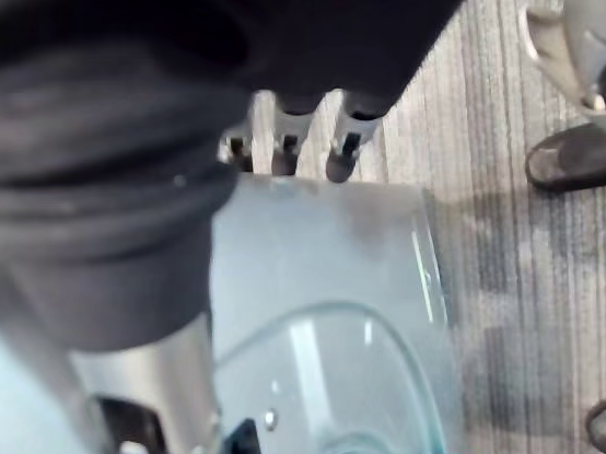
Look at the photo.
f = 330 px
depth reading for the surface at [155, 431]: 65 mm
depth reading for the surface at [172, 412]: 65 mm
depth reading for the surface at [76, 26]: 38 mm
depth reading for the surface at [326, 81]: 87 mm
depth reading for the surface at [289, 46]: 70 mm
